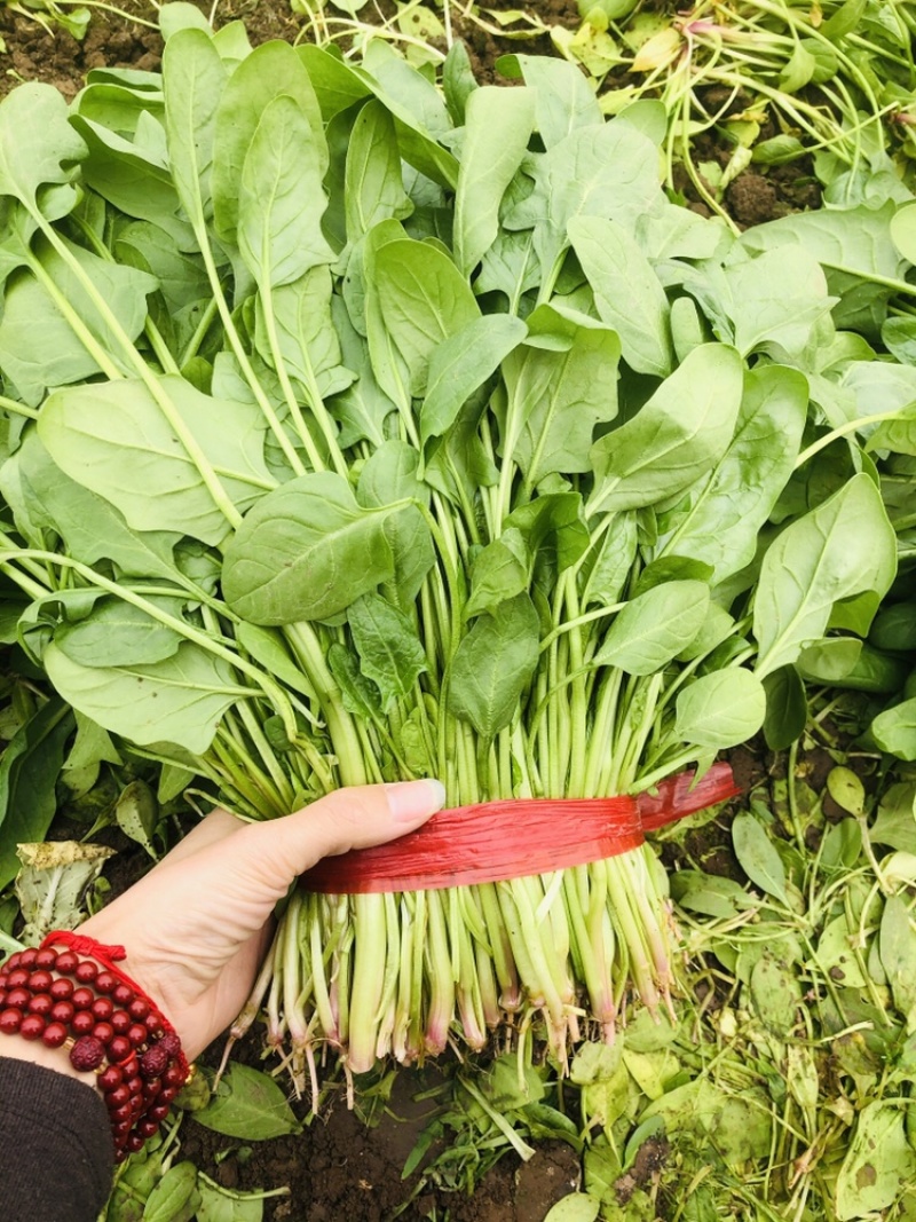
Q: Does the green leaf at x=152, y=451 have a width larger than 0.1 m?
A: no
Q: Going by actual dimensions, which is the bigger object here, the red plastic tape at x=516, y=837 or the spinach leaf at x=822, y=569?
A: red plastic tape
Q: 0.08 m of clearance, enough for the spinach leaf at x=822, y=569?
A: yes
